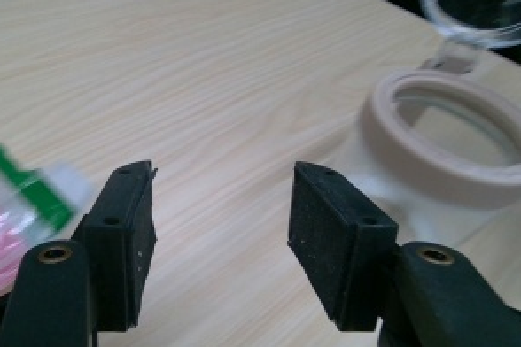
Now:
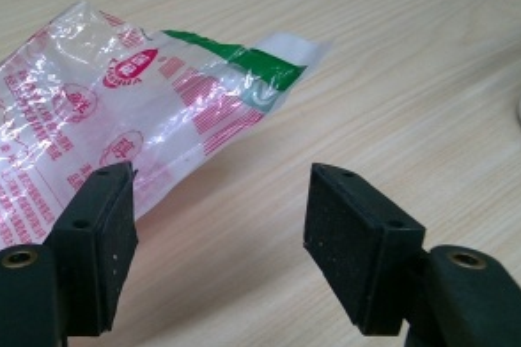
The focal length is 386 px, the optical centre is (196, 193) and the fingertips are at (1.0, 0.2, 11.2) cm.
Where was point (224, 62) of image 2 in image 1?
[13, 193]
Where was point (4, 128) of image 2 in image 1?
out of view
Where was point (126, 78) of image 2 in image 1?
out of view
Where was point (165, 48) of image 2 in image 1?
out of view
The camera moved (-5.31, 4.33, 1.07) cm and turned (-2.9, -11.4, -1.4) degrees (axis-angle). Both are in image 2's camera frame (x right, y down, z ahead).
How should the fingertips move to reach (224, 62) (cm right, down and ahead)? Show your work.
In image 1: (13, 193)
Lens distortion: small
With the camera's turn undone = (13, 193) rotated by (2.9, 11.4, 1.4) degrees = (100, 171)
Parallax in x = 100 - 224 = -124 px
Pixels from centre = 100 - 196 = -96 px
Depth = (focal length * move right - pixels from centre * move ahead) / parallax = (386 * (-5.31) - (-96) * 1.07) / (-124) = (-2049.66 - (-102.72)) / (-124) = -1946.94 / (-124) = 15.7 cm
Right of the camera = (x - centre x) * depth / focal length = (224 - 196) * 15.7 / 386 = 1.1 cm
Down from the camera = (y - centre y) * depth / focal length = (62 - 193) * 15.7 / 386 = -5.3 cm
Offset = (right, down, depth) - fingertips = (1.1, -5.3, 15.7) - (1.0, 0.2, 11.2) = (0.1, -5.5, 4.5) cm
Is that point where the fingertips would close? no
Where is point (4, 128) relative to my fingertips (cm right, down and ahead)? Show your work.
In image 1: out of view, so can't triangulate
Depth: about 15.8 cm
Right of the camera = (x - centre x) * depth / focal length = (4 - 196) * 15.8 / 386 = -7.9 cm
Down from the camera = (y - centre y) * depth / focal length = (128 - 193) * 15.8 / 386 = -2.7 cm
Offset = (right, down, depth) - fingertips = (-7.9, -2.7, 15.8) - (1.0, 0.2, 11.2) = (-8.9, -2.9, 4.6) cm
Is that point where the fingertips would close? no
